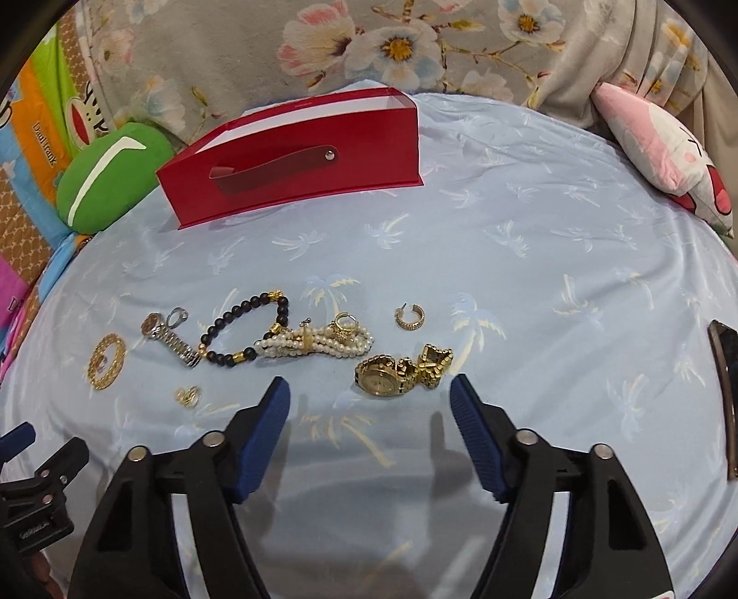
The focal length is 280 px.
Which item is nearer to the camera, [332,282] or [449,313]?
[449,313]

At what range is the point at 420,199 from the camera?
0.276 meters

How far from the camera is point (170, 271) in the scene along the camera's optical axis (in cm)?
25.2

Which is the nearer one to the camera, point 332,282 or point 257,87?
point 332,282

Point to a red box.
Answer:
[295,157]

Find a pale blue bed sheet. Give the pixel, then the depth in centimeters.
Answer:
(531, 258), 20.3 centimeters

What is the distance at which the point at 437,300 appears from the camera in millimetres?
186

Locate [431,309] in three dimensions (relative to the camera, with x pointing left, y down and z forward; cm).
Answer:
(-3.9, 0.0, 18.1)

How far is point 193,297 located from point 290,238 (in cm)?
10.4

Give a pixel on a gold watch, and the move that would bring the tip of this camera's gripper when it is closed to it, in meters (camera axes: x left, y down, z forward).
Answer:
(392,373), offset (-0.010, -0.004, 0.011)

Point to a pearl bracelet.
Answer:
(318,343)

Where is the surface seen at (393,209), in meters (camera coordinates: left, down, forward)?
(-0.022, -0.097, 0.266)

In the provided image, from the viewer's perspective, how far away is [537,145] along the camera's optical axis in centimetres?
39.1

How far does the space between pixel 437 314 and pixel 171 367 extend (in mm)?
194

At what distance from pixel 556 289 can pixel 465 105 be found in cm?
48.9

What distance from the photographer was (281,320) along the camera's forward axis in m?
0.183

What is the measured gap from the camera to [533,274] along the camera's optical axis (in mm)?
192

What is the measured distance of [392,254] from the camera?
221 millimetres

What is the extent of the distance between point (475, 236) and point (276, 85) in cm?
60.7

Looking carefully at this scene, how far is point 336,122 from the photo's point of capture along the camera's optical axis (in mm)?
242

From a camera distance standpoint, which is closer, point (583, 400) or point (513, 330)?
point (583, 400)
